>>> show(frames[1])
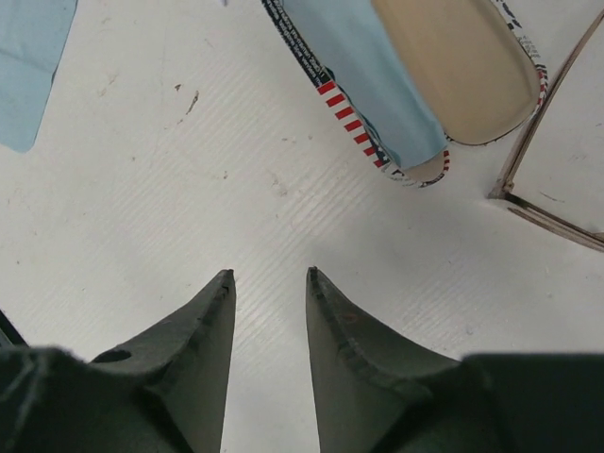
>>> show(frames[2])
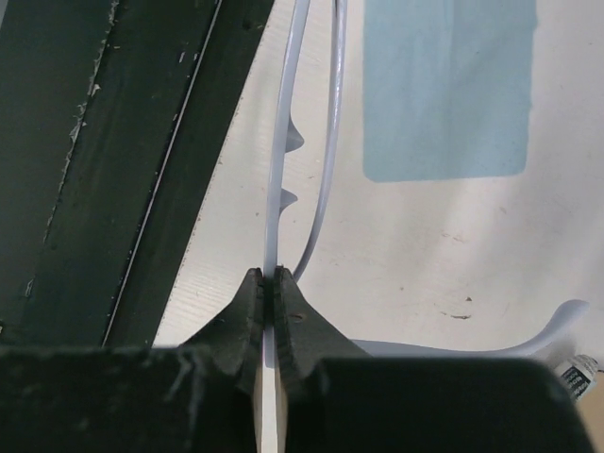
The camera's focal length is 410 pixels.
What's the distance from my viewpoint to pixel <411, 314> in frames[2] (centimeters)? 34.3
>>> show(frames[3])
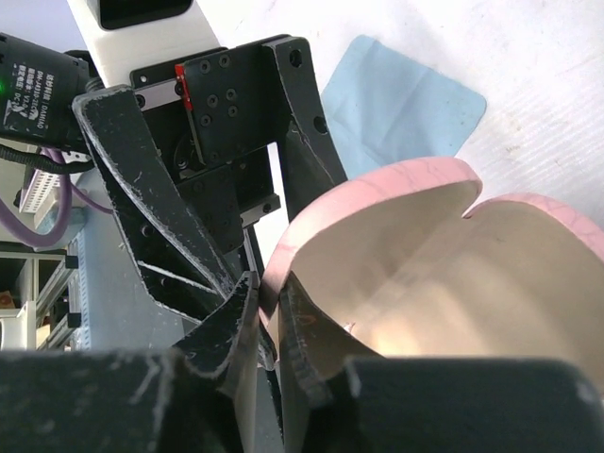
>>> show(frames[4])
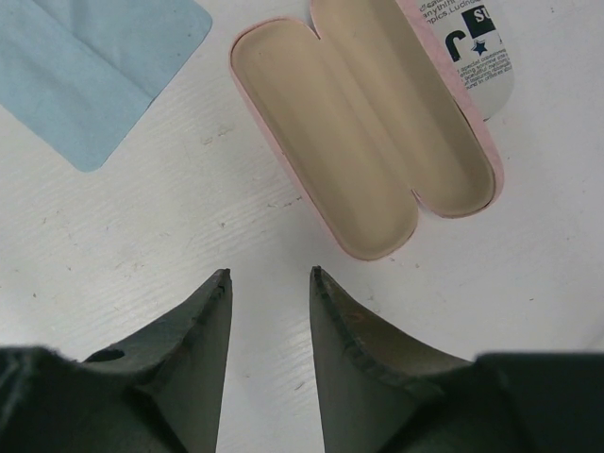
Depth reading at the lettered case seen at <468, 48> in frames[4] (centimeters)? 23.5
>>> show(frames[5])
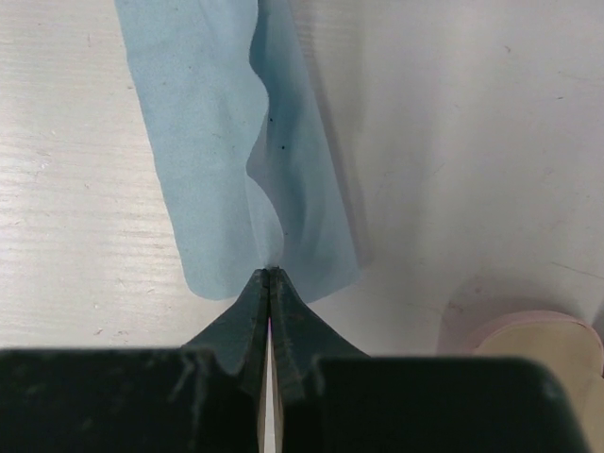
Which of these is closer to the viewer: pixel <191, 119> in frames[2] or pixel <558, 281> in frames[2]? pixel <191, 119> in frames[2]
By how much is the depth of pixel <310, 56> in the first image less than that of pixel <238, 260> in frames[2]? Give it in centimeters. 10.0
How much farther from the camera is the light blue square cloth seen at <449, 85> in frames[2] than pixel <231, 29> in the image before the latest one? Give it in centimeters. 5.1
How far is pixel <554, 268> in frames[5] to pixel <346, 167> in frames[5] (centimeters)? 9.5
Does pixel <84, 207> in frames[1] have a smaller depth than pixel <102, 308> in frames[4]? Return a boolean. False
